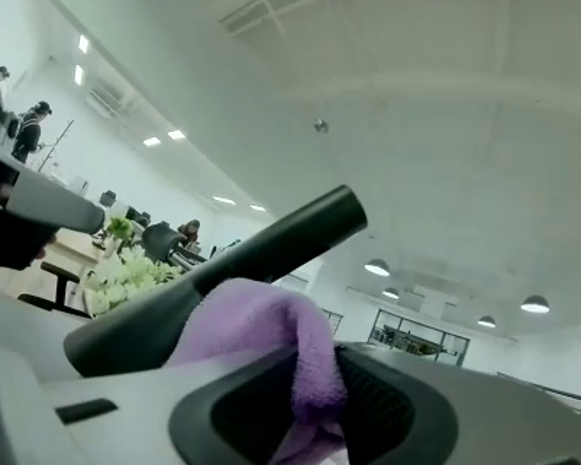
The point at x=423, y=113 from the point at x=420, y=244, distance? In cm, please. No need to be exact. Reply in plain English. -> Straight-line distance, the point at x=423, y=113 to the point at x=420, y=244: 331 cm.
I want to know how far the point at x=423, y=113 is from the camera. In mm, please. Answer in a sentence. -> The z-distance from the camera to the point at x=423, y=113 is 2129 mm.
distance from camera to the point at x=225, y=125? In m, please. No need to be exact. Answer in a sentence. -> The point at x=225, y=125 is at a depth of 2.58 m.
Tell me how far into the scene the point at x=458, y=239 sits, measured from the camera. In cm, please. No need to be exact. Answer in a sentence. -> The estimated depth of the point at x=458, y=239 from the camera is 368 cm.
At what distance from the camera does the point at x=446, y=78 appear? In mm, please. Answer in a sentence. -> The camera sees the point at x=446, y=78 at a depth of 1624 mm.
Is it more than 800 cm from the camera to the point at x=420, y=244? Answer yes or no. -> no
